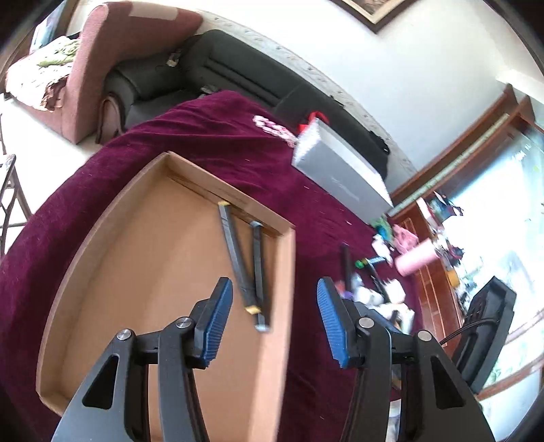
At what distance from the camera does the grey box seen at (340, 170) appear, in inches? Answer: 18.1 in
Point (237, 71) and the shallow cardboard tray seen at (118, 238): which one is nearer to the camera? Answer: The shallow cardboard tray seen at (118, 238)
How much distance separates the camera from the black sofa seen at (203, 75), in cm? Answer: 103.0 cm
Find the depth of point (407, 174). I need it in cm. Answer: 165.6 cm
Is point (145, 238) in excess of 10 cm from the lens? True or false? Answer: True
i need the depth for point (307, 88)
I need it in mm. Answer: 1176 mm
